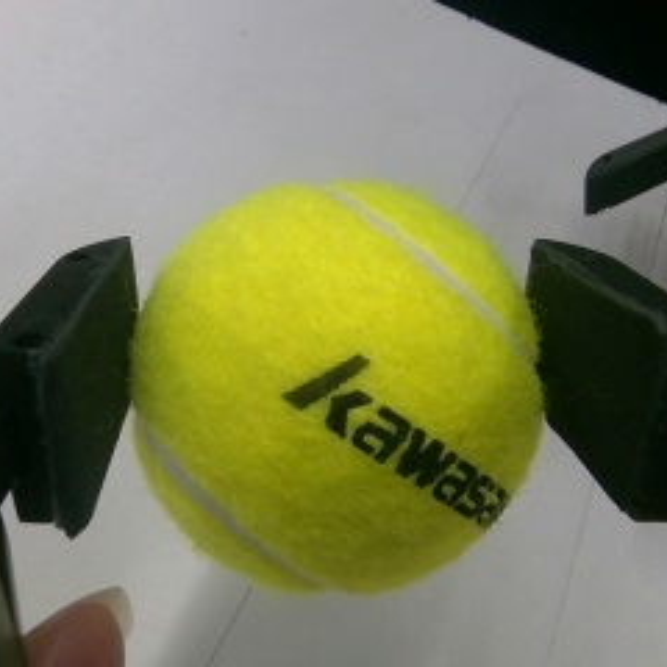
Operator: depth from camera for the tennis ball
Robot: 7.6 centimetres.
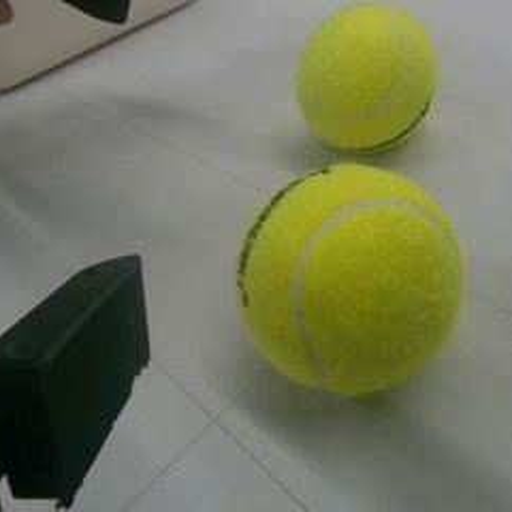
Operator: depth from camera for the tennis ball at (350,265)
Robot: 10.9 centimetres.
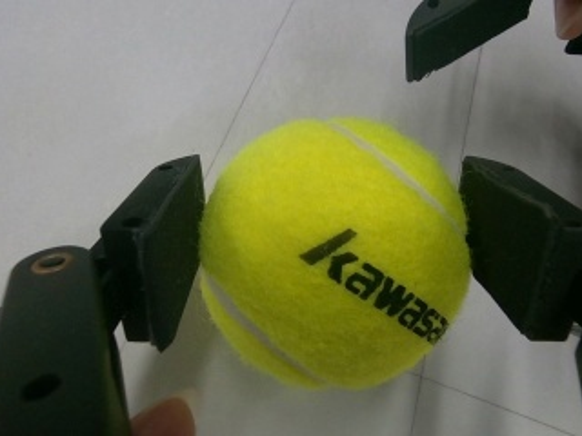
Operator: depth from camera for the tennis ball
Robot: 7.2 centimetres.
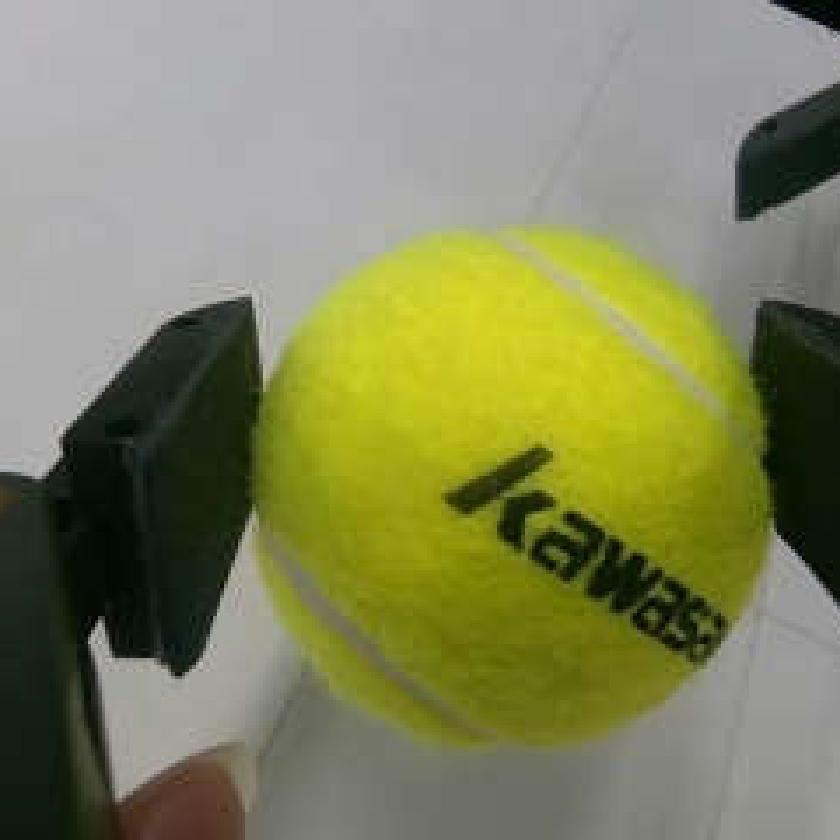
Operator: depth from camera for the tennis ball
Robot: 7.7 centimetres.
